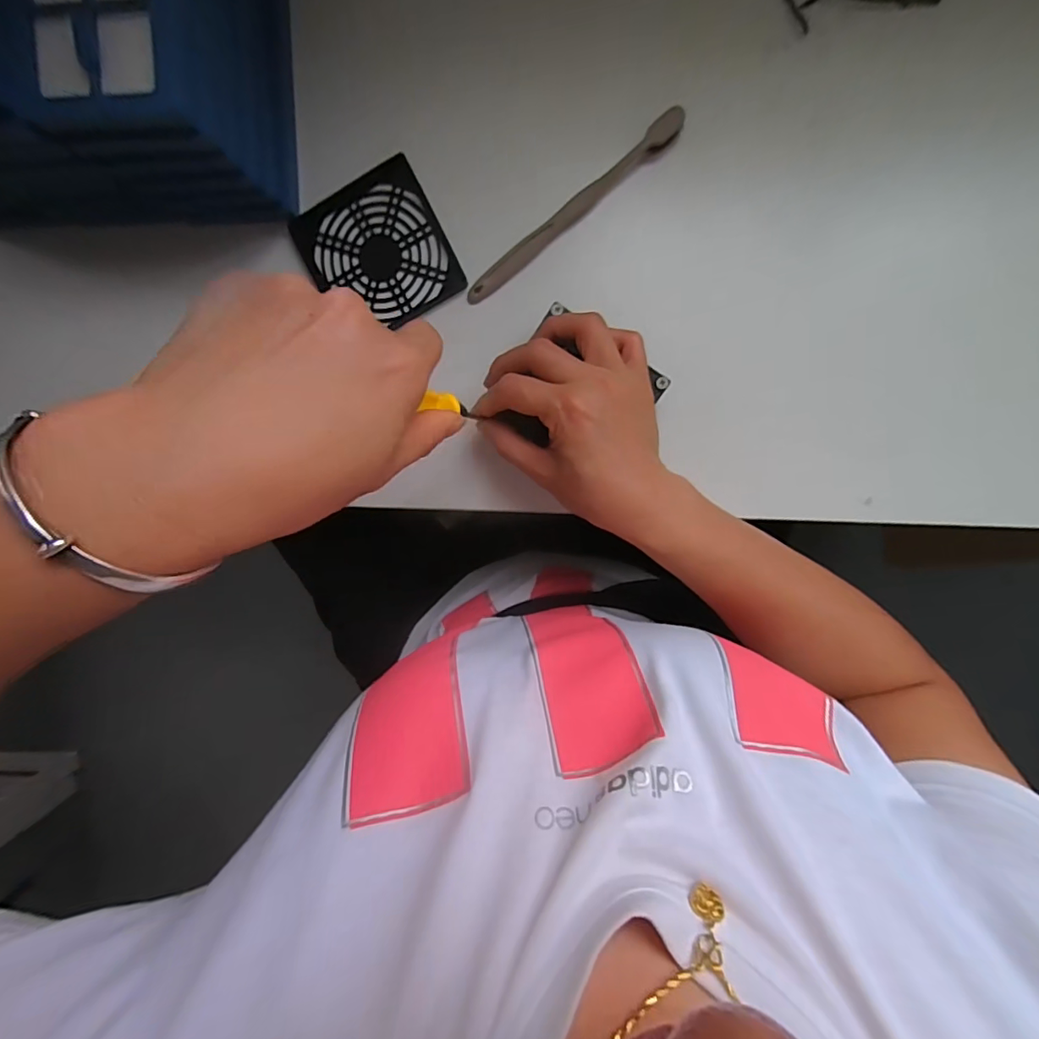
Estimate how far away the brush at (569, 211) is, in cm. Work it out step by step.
Edges: (469, 303), (685, 111)
Real size across the view: about 19.4 cm
Size in the image = sqrt((685 - 469)^2 + (303 - 111)^2) = 289 px
Focal length: about 500 px
Depth = focal length * real size / size in the image = 500 * 19.4 / 289 = 33.6 cm
